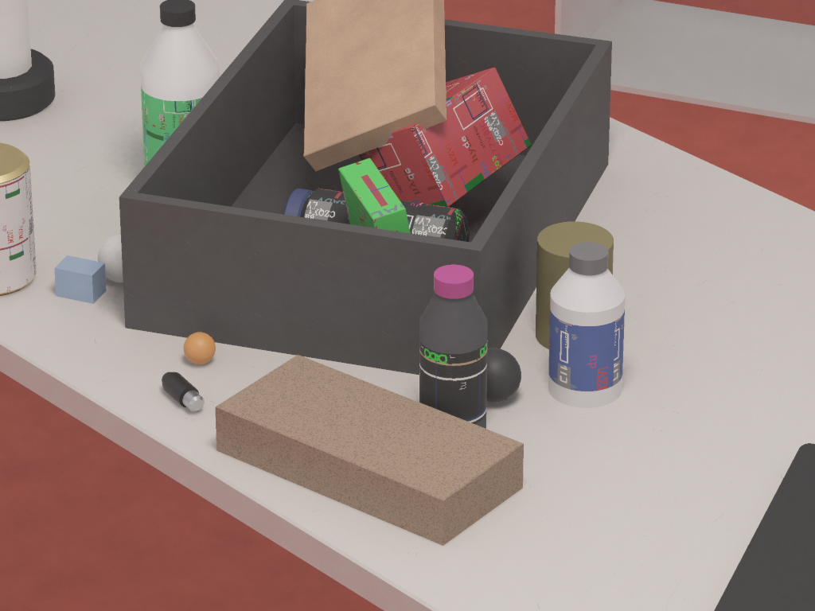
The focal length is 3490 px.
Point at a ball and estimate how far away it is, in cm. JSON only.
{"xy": [501, 375], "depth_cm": 270.6}
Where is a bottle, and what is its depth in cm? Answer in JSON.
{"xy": [454, 348], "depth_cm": 263.5}
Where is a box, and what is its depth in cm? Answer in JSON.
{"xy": [370, 74], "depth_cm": 292.5}
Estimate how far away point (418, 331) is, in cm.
275.0
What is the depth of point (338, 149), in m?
2.898
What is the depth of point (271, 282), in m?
2.771
